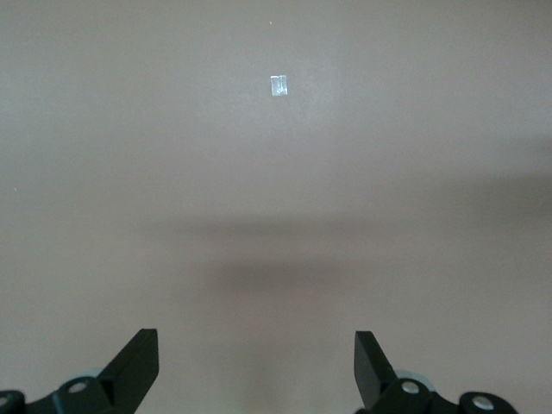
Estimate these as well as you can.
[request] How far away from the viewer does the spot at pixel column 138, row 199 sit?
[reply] It's roughly 56 centimeters from the lens.
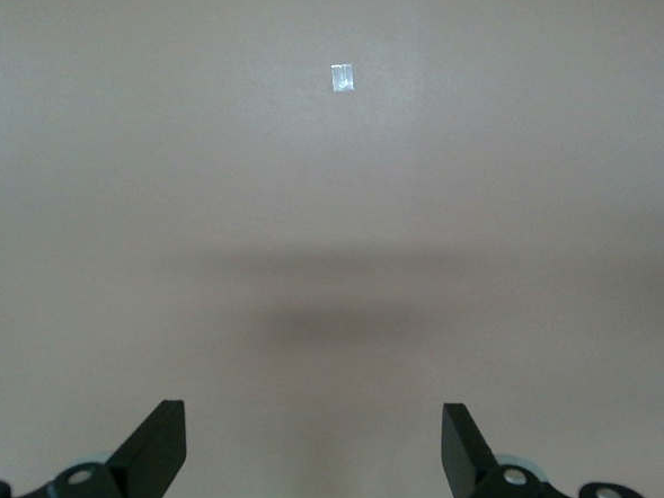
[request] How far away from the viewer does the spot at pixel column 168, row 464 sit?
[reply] It's roughly 14 centimeters from the lens.
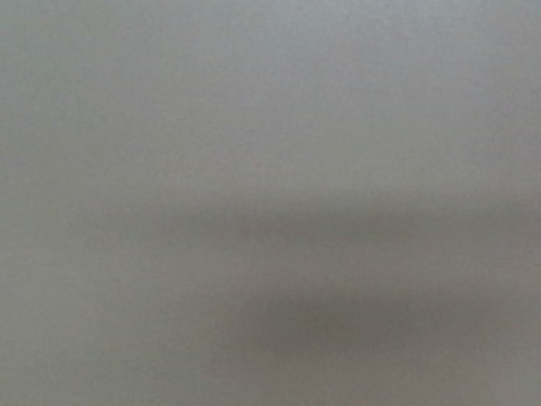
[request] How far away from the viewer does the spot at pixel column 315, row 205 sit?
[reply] It's roughly 56 centimeters from the lens.
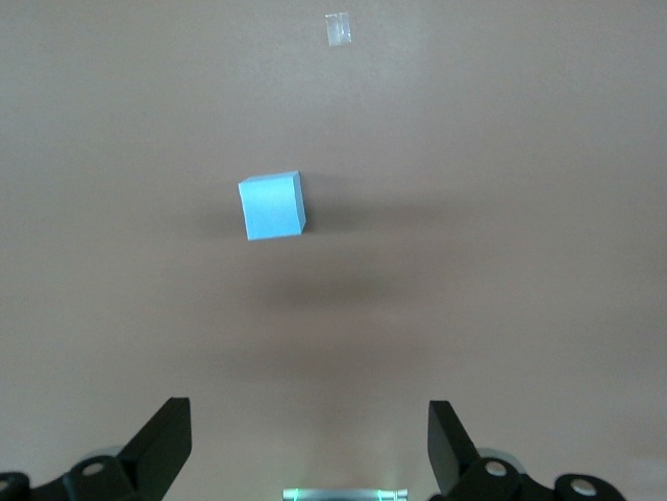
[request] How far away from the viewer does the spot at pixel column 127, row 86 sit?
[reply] It's roughly 44 centimeters from the lens.
